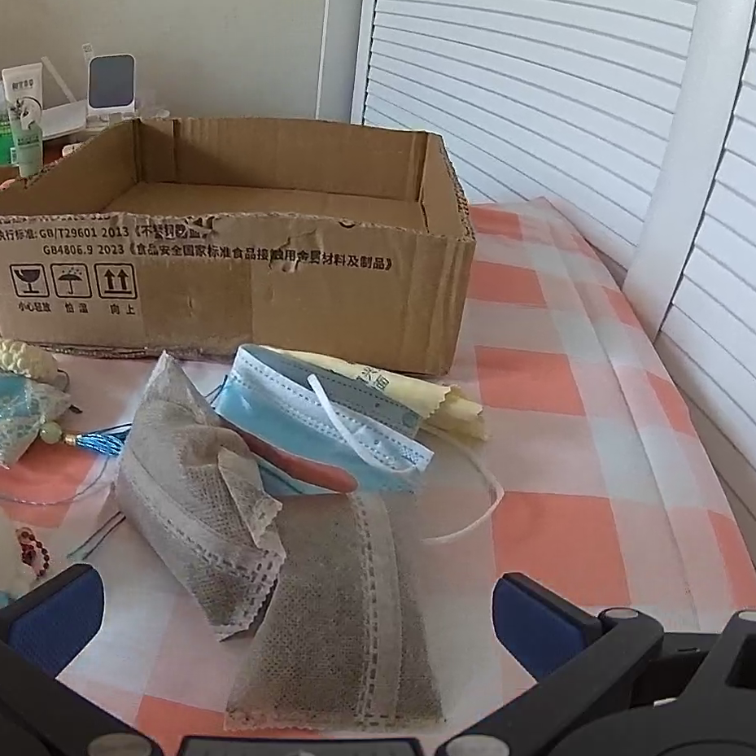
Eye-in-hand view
Getting the cardboard box @ (191, 237) to the yellow cloth @ (444, 409) means moving it which way on screen, right or left? Answer: right
In the picture, is the blue face mask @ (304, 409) further left or further right than the yellow cloth @ (444, 409)? Answer: left
As the frame is displayed, does the cardboard box @ (191, 237) sit down or up from the blue face mask? Answer: up
